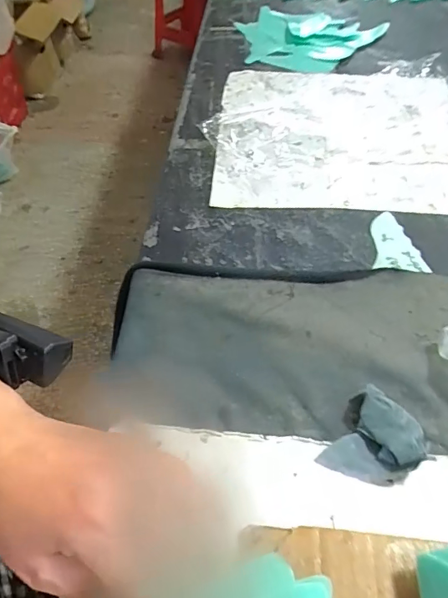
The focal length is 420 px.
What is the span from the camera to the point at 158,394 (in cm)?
33.6

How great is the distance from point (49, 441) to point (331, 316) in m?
0.24

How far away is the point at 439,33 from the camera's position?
77.2 cm

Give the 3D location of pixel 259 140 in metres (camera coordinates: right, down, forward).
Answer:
(0.045, -0.198, 0.526)

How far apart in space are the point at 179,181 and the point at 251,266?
0.514 ft

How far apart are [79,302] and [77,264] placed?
15.3 cm

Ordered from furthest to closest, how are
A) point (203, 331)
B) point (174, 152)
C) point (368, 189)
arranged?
1. point (174, 152)
2. point (368, 189)
3. point (203, 331)

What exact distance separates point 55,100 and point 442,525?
226.2 cm

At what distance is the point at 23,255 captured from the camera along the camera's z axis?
55.87 inches

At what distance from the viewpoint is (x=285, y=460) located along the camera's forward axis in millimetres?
294

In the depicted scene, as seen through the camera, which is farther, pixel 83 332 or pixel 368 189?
pixel 83 332

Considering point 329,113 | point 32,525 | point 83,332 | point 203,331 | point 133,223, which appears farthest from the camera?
point 133,223

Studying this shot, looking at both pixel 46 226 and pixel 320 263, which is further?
pixel 46 226

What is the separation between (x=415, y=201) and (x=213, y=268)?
0.24m

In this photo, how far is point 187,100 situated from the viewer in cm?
60.6

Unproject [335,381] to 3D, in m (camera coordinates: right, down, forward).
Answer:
(0.087, 0.064, 0.328)

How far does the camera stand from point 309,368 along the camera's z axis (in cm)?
33.4

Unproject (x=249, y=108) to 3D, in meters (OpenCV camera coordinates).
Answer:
(0.035, -0.261, 0.576)

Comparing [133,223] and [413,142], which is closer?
[413,142]

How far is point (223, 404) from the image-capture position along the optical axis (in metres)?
0.32

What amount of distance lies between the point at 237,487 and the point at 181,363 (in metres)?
0.11

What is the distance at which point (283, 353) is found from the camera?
34.3cm

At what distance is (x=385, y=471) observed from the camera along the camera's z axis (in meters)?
0.28
